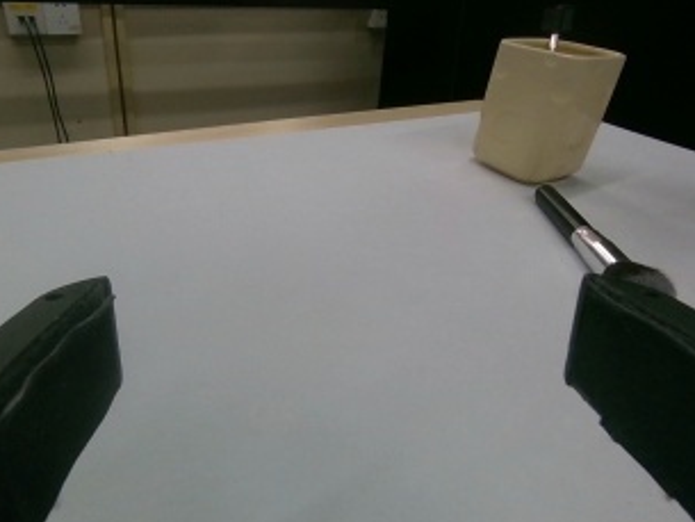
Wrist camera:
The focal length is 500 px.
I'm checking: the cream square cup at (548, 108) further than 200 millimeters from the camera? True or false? True.
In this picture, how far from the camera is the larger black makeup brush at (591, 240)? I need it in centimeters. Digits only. 34.7
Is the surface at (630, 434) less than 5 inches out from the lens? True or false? True.
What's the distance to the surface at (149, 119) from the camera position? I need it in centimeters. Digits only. 148.7
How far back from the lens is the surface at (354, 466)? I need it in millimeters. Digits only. 191
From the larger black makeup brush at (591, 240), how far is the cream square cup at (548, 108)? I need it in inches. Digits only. 5.2
